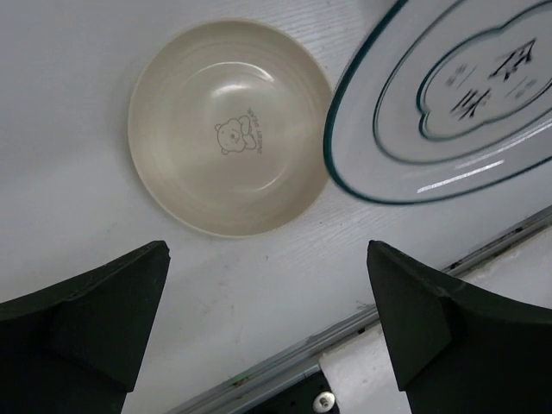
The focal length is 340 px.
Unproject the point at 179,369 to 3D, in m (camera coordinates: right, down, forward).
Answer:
(-0.107, 0.171, 0.363)

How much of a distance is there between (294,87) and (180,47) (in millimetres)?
112

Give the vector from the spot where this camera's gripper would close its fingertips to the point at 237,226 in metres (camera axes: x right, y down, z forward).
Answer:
(-0.035, -0.002, 0.185)

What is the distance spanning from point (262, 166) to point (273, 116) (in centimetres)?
5.2

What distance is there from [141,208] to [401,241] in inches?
11.77

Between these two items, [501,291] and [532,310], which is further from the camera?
[501,291]

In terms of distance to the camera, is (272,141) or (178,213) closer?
(178,213)

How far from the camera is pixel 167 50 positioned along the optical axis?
29.1 cm

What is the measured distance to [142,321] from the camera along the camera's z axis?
12.3 centimetres

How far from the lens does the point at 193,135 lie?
0.319 m

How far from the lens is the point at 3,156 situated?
0.280 metres

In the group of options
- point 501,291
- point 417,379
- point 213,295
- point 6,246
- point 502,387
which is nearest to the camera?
point 502,387

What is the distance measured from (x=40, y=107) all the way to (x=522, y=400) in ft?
1.161

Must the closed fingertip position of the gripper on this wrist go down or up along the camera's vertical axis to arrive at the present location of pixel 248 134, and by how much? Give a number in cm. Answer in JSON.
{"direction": "up", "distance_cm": 9.3}

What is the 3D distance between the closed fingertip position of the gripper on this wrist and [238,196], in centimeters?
19.7

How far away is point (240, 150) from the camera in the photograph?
0.334 meters

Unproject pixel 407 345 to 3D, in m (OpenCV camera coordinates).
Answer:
(0.040, 0.042, 0.105)

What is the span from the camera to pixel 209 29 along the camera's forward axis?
30.1cm

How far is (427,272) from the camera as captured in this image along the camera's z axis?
0.335 ft

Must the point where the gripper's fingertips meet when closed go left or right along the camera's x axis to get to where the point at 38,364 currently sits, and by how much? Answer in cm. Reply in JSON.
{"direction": "left", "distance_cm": 4.5}

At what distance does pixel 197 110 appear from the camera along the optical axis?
1.037 feet

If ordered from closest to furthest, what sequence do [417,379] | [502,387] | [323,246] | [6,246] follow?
[502,387] < [417,379] < [6,246] < [323,246]

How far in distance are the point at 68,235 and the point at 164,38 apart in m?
0.197

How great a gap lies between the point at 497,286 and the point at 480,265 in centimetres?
4.5

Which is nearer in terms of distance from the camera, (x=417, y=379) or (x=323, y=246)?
(x=417, y=379)

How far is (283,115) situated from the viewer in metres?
0.339

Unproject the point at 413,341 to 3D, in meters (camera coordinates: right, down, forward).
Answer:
(0.041, 0.039, 0.101)
